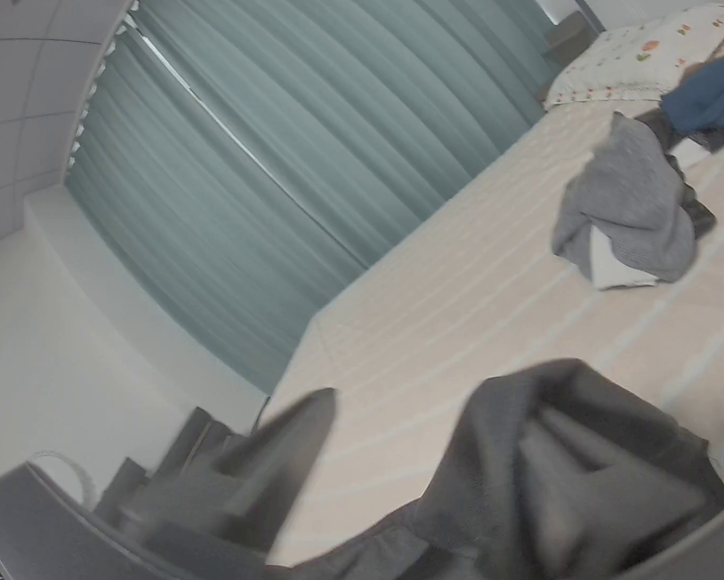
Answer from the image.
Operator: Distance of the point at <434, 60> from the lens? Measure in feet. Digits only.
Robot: 3.3
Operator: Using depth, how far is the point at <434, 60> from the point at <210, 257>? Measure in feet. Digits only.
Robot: 6.0
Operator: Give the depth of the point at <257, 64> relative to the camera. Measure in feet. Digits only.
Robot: 3.8
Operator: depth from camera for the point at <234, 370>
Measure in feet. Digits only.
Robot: 8.0
